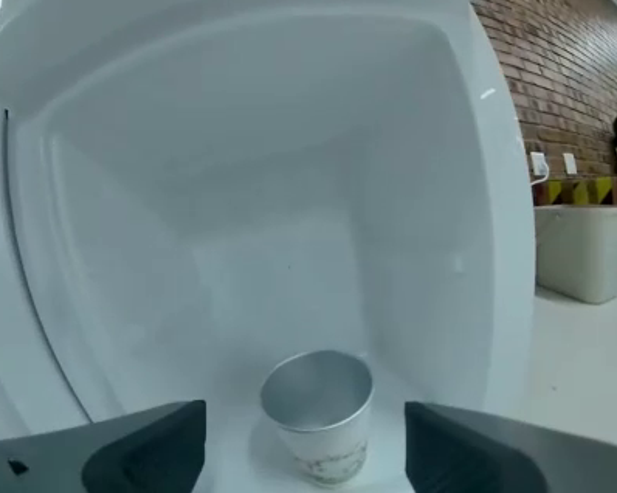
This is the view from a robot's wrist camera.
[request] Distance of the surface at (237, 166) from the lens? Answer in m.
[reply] Its depth is about 0.236 m.
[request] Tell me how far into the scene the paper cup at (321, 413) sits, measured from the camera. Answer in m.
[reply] The paper cup at (321, 413) sits about 0.126 m away.
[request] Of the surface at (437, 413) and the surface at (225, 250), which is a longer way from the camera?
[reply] Looks like the surface at (225, 250).
